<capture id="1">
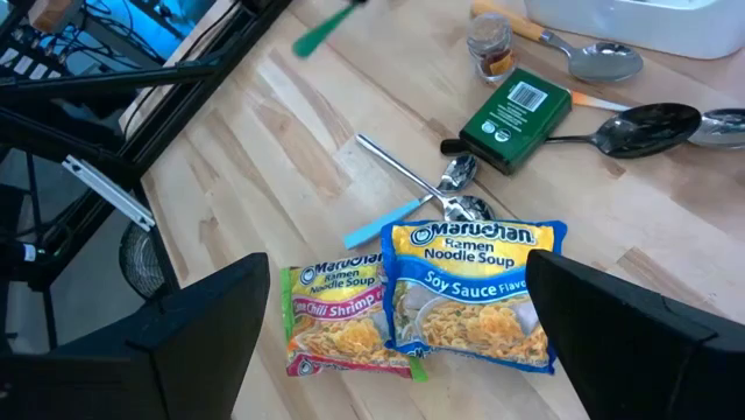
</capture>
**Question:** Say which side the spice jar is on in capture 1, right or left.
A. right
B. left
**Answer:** A.

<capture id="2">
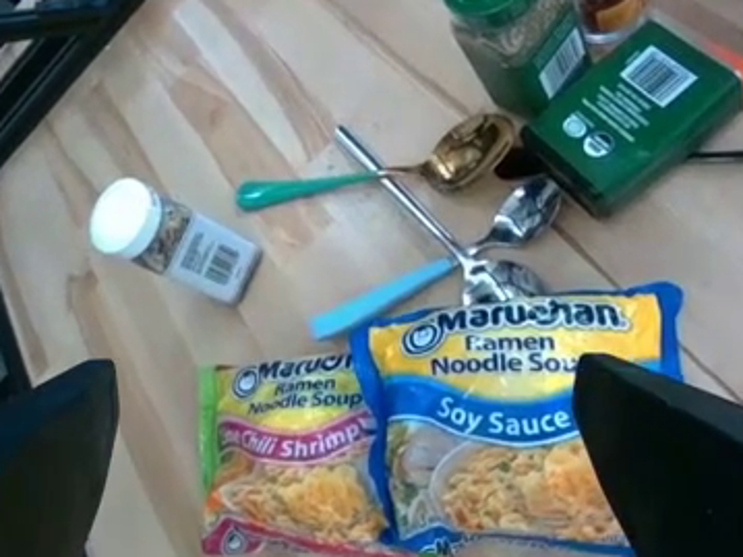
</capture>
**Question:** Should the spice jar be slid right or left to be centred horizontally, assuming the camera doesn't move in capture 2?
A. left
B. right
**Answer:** B.

